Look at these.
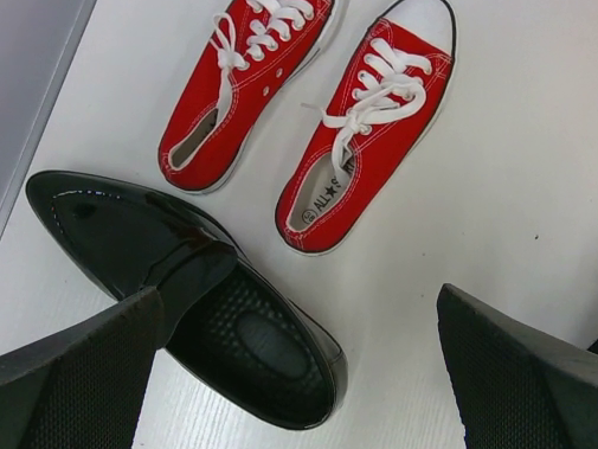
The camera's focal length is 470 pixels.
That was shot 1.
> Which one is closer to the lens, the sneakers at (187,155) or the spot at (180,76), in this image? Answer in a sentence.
Of the two, the sneakers at (187,155) and the spot at (180,76), the one nearest the camera is the sneakers at (187,155).
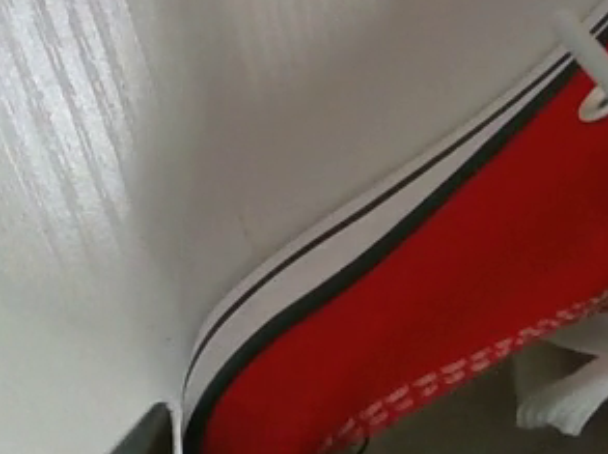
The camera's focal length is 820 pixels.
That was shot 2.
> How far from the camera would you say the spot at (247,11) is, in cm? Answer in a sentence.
The spot at (247,11) sits 14 centimeters from the camera.
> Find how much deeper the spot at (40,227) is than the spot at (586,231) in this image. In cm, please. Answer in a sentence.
Subtracting the depth of the spot at (586,231) from that of the spot at (40,227) gives 4 centimeters.
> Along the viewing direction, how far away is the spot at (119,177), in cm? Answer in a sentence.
In this image, the depth of the spot at (119,177) is roughly 15 centimeters.
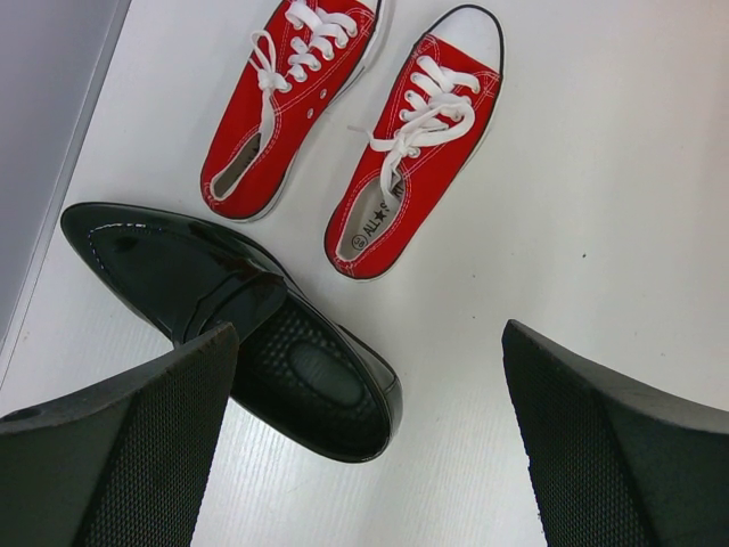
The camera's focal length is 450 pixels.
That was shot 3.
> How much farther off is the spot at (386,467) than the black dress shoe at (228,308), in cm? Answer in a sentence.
Taking the black dress shoe at (228,308) as the reference, the spot at (386,467) is farther away by 7 centimeters.
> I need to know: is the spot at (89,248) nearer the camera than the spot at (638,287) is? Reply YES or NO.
YES.
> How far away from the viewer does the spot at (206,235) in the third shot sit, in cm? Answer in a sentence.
From the lens, the spot at (206,235) in the third shot is about 35 centimeters away.
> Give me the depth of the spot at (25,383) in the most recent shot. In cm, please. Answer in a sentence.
The estimated depth of the spot at (25,383) in the most recent shot from the camera is 37 centimeters.
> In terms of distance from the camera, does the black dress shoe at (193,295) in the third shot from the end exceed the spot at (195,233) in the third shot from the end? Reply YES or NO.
NO.
